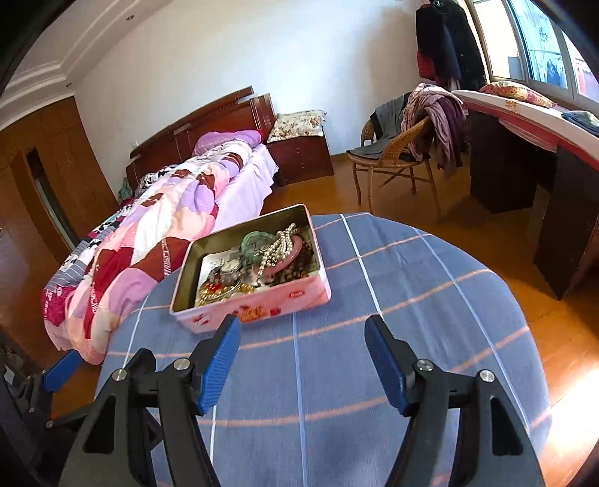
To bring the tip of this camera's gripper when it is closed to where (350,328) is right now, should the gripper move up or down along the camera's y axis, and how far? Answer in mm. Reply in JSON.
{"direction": "down", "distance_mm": 35}

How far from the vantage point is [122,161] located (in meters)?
2.250

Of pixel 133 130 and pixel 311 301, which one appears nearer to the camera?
pixel 311 301

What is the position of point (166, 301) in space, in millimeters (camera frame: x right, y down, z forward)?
(-224, 72, 329)

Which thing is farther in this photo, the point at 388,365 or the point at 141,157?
the point at 141,157

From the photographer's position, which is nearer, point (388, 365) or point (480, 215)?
point (388, 365)

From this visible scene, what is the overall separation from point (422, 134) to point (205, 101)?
2199 mm

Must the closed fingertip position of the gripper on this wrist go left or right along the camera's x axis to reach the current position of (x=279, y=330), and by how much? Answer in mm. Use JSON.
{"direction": "left", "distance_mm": 26}

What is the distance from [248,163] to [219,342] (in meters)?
1.668

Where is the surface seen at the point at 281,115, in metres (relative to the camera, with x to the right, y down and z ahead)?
(-0.195, -1.359, 1.903)

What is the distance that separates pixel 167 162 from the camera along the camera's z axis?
83.06 inches

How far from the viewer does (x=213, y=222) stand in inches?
35.64

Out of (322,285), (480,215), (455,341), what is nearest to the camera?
(455,341)

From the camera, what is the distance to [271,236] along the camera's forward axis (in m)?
0.327

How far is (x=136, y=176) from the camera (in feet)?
7.254

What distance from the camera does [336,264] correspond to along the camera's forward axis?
0.296 meters

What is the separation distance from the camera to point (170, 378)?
2.47 inches

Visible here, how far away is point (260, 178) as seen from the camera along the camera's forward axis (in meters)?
1.572

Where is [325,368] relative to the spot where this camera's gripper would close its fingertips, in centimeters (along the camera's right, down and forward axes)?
(2.1, 6.8, 6.9)

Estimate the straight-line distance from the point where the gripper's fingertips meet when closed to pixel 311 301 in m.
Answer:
0.124

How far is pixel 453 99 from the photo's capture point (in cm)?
70.1

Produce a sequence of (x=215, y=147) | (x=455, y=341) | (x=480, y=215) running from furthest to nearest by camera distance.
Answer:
1. (x=215, y=147)
2. (x=480, y=215)
3. (x=455, y=341)

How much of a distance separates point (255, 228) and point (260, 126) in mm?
1958

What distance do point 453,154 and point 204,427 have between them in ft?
3.925

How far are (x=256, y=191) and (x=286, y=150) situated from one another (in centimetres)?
69.5

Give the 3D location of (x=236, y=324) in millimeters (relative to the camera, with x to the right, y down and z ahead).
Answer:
(-32, 33, 106)

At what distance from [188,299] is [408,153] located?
1.127 m
